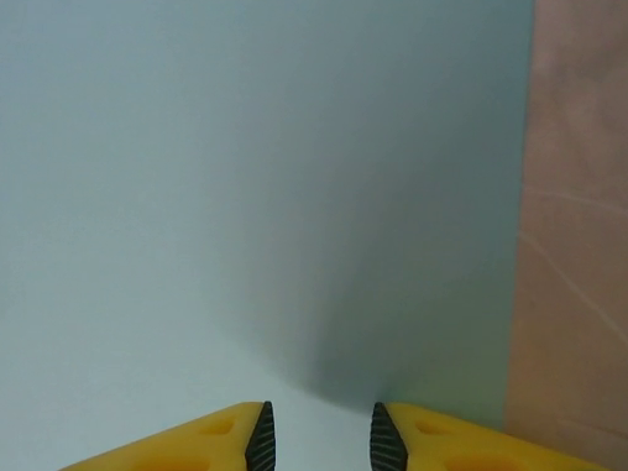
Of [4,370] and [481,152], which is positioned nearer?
[481,152]

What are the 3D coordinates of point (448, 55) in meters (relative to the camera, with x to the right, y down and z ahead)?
(0.018, -0.025, 0.066)

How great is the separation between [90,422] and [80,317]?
0.030 metres

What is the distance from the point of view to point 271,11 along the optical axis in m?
0.080

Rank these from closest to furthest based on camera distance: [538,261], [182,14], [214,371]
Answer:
[538,261] → [182,14] → [214,371]

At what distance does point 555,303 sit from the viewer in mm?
68

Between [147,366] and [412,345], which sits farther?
[147,366]

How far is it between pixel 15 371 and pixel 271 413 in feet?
0.256

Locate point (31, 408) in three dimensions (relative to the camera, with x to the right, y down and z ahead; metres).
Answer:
(-0.075, 0.046, 0.128)

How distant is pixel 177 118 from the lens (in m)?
0.096

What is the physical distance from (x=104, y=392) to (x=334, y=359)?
6.1 cm

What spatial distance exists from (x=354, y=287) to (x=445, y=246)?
1.9 centimetres

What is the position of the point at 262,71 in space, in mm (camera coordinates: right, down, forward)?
(-9, -28, 84)

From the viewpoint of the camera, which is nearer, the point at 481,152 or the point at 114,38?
the point at 481,152

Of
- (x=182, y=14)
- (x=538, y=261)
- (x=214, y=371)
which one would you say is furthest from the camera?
(x=214, y=371)

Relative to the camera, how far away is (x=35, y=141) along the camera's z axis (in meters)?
0.104

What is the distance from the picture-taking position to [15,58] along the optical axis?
10.5 centimetres

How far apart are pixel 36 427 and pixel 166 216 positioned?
2.94 inches

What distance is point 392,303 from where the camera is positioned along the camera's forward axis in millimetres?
83

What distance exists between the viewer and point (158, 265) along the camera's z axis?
0.106 metres

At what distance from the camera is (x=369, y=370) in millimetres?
91

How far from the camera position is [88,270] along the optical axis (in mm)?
107

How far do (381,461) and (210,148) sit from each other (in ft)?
0.217
